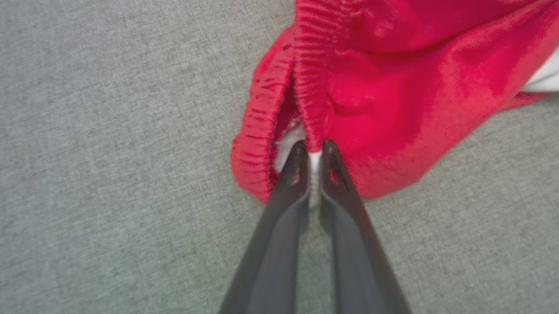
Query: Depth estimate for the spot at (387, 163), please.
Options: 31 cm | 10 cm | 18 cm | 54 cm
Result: 10 cm
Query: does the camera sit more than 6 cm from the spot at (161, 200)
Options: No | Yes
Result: Yes
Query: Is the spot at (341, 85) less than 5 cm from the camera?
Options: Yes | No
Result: No
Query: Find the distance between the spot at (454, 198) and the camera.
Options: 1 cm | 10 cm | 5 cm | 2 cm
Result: 10 cm
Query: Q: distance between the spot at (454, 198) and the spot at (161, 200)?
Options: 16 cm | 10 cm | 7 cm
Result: 10 cm
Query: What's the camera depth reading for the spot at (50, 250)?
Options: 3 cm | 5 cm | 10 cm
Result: 10 cm
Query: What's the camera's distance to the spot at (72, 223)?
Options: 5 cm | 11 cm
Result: 11 cm
